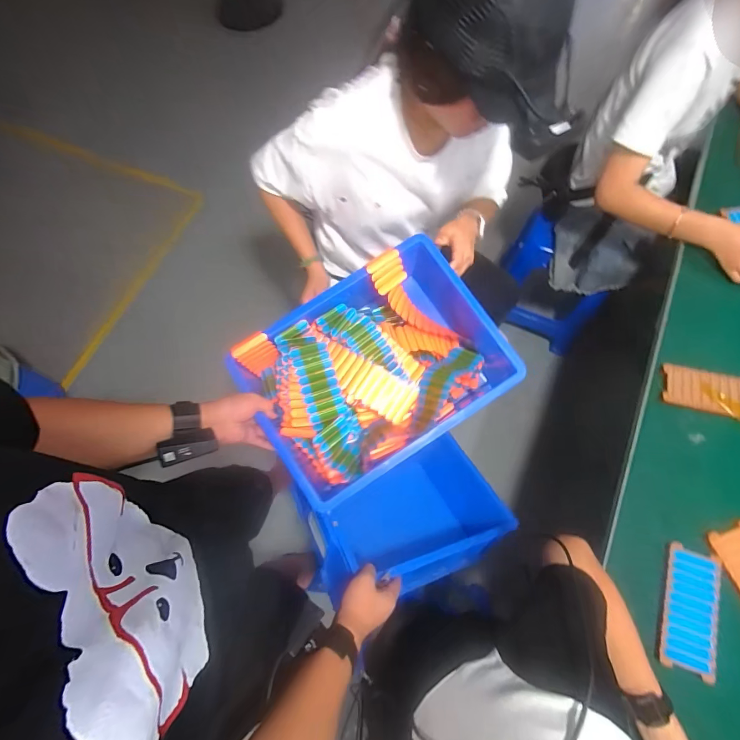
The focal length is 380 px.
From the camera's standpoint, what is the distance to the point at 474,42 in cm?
45.0

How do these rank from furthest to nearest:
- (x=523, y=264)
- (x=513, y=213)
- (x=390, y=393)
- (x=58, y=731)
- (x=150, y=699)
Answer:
(x=513, y=213)
(x=523, y=264)
(x=390, y=393)
(x=150, y=699)
(x=58, y=731)

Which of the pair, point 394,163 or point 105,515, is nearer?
point 105,515

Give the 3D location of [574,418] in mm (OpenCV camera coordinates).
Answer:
(803, 191, 1502)

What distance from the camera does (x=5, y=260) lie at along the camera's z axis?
2030 millimetres

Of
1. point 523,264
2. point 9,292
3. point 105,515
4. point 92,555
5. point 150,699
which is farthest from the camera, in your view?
point 9,292

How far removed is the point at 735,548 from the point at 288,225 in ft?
3.25

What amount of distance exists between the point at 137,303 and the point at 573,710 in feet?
8.14

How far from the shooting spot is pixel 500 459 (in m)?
1.60

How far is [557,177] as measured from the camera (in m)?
1.03

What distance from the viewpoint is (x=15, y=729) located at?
206mm

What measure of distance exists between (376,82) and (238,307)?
179.4 cm

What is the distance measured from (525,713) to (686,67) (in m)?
1.03

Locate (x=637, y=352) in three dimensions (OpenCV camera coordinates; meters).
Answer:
(0.980, -0.064, 1.403)

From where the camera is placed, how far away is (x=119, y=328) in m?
2.25

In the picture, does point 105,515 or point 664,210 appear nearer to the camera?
point 105,515

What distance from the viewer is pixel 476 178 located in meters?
0.82

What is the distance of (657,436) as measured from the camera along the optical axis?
0.72 metres

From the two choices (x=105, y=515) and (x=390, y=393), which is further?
(x=390, y=393)

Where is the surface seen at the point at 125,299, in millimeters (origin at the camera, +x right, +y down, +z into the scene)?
(-1393, -400, 2180)

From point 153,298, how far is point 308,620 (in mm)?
2151

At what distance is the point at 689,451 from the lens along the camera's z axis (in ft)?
2.29

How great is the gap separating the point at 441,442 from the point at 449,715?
62.0 cm
